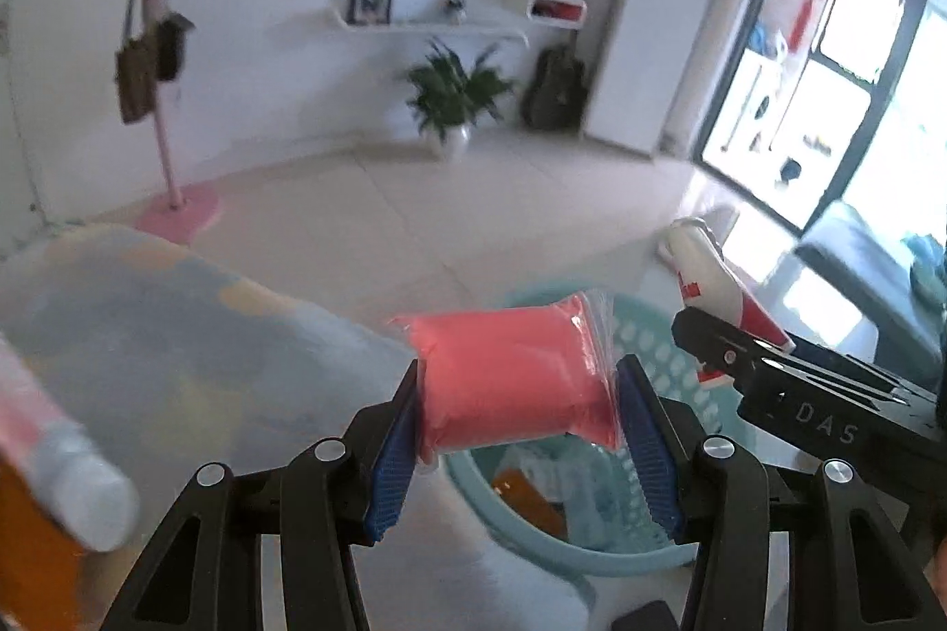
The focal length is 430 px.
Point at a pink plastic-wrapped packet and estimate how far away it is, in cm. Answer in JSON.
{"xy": [513, 374], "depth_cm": 10.6}
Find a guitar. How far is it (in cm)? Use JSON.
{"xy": [555, 98], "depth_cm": 221.6}
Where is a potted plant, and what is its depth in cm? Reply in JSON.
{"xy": [452, 98], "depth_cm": 158.2}
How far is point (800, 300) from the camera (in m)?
1.04
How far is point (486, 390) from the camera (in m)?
0.10
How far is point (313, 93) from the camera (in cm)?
145.5
